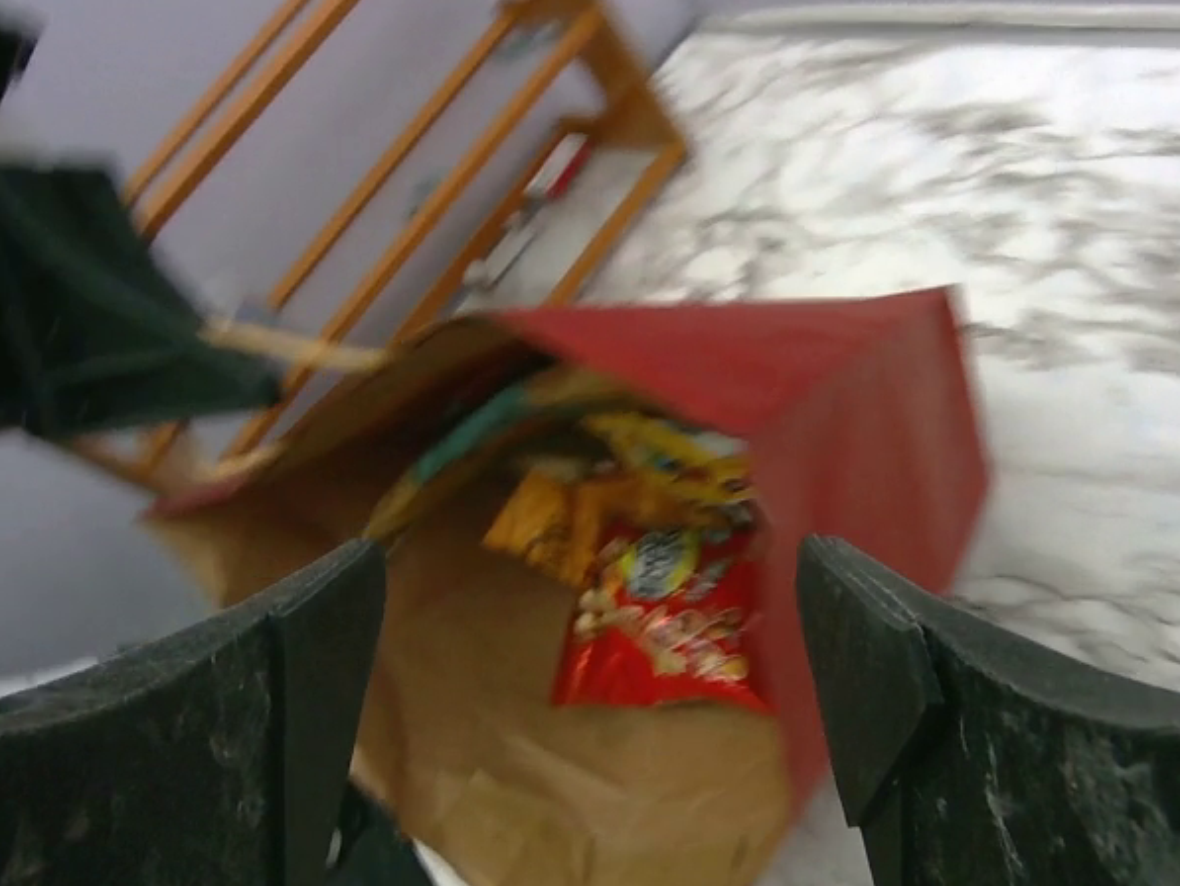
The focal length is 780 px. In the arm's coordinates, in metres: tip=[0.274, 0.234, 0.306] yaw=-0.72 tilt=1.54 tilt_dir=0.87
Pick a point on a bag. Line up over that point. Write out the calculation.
Bag: pixel (550, 805)
Where the gripper would land: (924, 829)
Offset right in the picture ≈ -0.143 m
Offset up in the picture ≈ 0.009 m
Picture right, in the arm's axes = (cos(yaw), sin(yaw)) = (cos(-0.72), sin(-0.72)) = (0.752, -0.659)
Picture up, in the arm's axes = (-sin(yaw), cos(yaw)) = (0.659, 0.752)
Move = offset right × picture right + offset up × picture up = -0.143 × (0.752, -0.659) + 0.009 × (0.659, 0.752) = (-0.102, 0.101) m
Goal = tip + move = (0.274, 0.234) + (-0.102, 0.101) = (0.172, 0.335) m
Distance to move = √((-0.102)² + 0.101²) = 0.144 m
Already lined up (within 0.02 m)? 0.144 ≥ 0.02, so no
